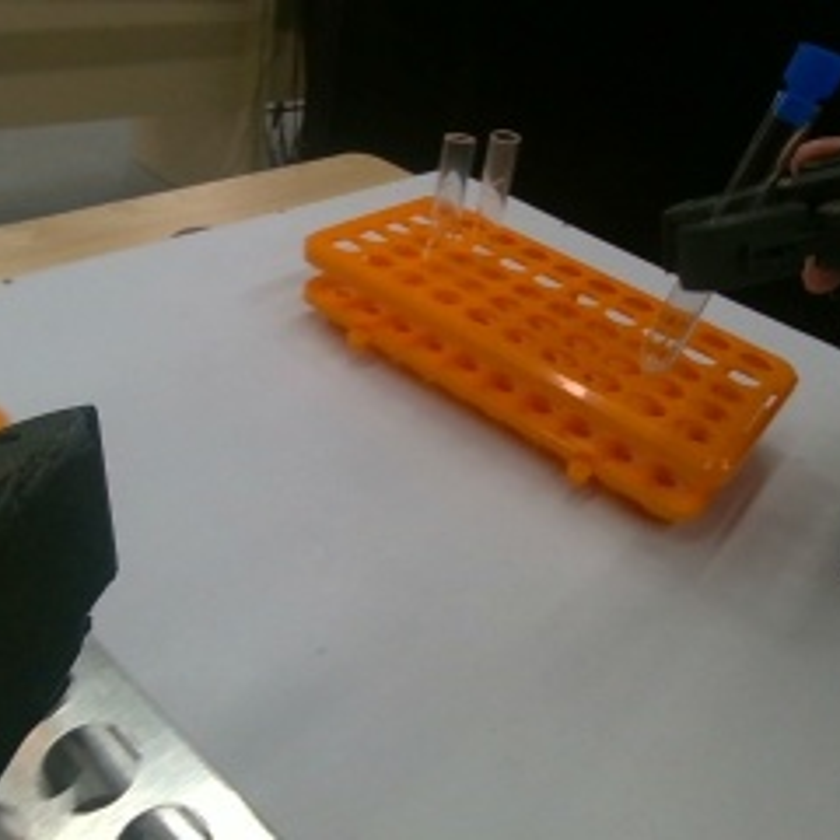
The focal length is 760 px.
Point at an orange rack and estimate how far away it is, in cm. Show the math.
Location: (477, 306)
Opposite edges: (307, 241), (748, 454)
Apparent span = √((748 - 307)² + (454 - 241)²) = 490 px
Physical span ≈ 24.1 cm
Distance from the camera = focal length · physical span / apparent span = 760 · 24.1 / 490 = 37.4 cm
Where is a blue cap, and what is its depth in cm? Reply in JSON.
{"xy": [817, 68], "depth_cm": 22.3}
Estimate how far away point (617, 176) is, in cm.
121.0
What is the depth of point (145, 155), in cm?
214.2
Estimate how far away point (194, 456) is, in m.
0.331
